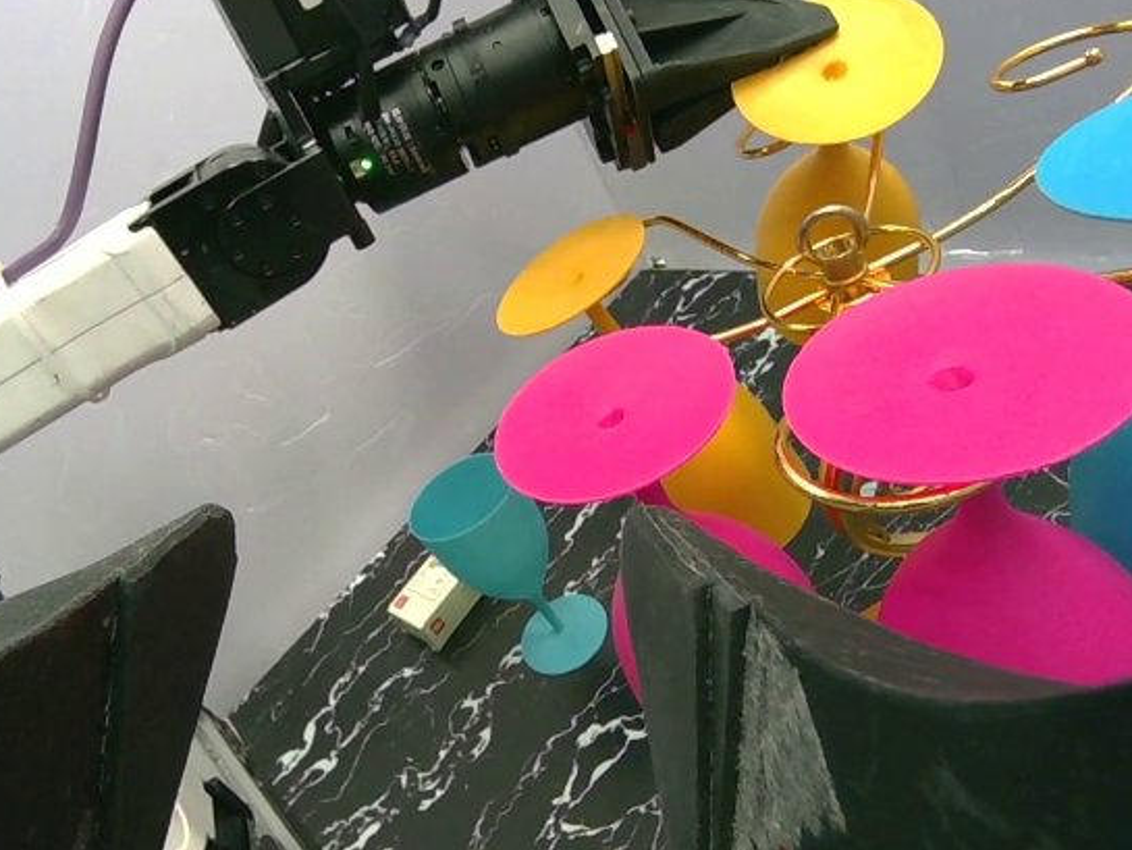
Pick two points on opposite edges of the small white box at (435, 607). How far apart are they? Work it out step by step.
Real span ≈ 6.0 cm
Opposite edges: (407, 584), (458, 627)
Span in pixels = √((458 − 407)² + (627 − 584)²) = 67 px
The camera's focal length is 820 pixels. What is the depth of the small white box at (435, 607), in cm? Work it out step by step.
Depth = focal length × real span / span in pixels = 820 × 6.0 / 67 = 73.4 cm
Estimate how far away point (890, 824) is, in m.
0.062
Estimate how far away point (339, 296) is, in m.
0.825
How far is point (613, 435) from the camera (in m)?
0.239
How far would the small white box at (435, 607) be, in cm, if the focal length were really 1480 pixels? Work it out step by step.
Depth = focal length × real span / span in pixels = 1480 × 6.0 / 67 = 132.5 cm
